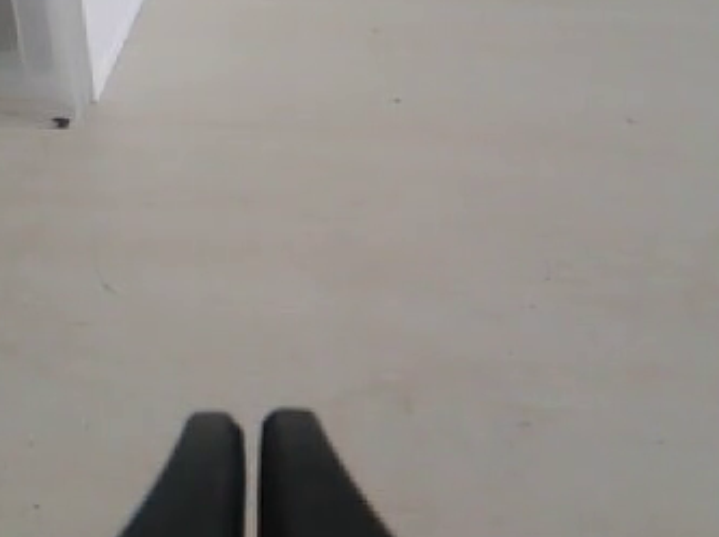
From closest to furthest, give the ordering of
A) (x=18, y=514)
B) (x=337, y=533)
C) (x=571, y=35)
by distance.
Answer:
1. (x=337, y=533)
2. (x=18, y=514)
3. (x=571, y=35)

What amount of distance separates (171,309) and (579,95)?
229mm

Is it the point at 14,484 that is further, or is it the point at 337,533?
the point at 14,484

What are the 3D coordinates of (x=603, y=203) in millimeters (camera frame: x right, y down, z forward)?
(97, -26, 439)

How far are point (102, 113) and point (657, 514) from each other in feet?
0.958

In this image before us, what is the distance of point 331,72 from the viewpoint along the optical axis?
51.2 cm

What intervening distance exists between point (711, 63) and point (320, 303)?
0.839 feet

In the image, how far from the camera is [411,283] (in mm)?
397

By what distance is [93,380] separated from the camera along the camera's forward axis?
35.3cm

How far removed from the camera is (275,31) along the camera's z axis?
54.2 cm

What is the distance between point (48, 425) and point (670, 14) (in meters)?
0.392

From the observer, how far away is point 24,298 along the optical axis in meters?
0.382

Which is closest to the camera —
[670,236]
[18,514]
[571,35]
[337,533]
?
[337,533]

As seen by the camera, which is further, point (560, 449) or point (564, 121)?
point (564, 121)

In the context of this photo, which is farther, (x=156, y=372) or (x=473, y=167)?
(x=473, y=167)

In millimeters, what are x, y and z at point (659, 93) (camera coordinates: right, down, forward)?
(137, -81, 504)

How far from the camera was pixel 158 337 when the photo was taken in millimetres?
370

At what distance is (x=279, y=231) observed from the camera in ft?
1.370

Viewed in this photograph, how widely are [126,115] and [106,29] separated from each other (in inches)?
1.88

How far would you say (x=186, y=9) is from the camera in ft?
1.830

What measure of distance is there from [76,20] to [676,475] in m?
0.300

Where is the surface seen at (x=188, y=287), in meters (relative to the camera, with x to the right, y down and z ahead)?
(-0.063, 0.007, 0.390)

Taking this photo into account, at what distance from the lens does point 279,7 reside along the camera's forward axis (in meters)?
0.563
